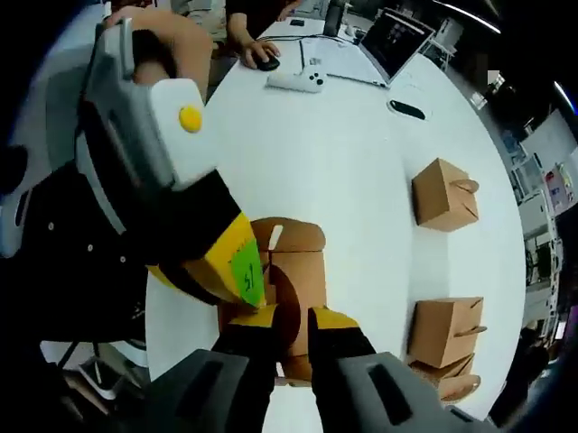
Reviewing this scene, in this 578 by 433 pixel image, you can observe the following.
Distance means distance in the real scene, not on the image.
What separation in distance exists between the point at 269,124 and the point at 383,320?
15.10 inches

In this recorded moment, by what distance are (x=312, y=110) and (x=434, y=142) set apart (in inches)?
13.08

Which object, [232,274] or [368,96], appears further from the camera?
[368,96]

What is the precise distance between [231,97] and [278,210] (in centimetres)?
29.1

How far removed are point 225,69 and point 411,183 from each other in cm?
89.1

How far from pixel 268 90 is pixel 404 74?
598 mm

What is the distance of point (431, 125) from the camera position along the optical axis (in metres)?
0.394

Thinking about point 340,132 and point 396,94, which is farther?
point 396,94

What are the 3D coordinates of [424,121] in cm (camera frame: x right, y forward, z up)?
(37.5, 39.5, 27.5)

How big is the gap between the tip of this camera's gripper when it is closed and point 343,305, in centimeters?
13.7

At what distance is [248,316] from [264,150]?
270 mm

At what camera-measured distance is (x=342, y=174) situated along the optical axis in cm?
29.9

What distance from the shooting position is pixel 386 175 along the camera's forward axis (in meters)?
0.309

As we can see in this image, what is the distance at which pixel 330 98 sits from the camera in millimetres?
367

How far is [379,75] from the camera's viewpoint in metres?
0.423

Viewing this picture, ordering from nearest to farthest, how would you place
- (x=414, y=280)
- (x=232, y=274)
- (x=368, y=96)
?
(x=232, y=274), (x=414, y=280), (x=368, y=96)

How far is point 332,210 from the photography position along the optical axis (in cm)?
27.7

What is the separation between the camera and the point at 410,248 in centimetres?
26.8

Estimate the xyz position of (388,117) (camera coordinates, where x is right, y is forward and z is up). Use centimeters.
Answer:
(22.9, 37.0, 24.0)

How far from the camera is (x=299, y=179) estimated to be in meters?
0.289

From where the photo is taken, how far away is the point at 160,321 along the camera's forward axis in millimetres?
198

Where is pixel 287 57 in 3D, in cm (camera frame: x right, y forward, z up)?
(-1.7, 43.5, 49.9)

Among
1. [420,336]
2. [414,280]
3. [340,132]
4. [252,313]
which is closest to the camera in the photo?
[252,313]

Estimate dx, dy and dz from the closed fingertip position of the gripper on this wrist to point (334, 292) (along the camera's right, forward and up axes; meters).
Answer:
(0.045, 0.111, -0.045)

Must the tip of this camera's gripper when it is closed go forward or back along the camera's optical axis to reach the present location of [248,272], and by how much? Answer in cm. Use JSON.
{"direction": "back", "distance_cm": 5.7}

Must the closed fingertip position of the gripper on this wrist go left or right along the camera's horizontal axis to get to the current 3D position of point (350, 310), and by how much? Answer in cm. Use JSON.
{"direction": "right", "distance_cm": 6.8}
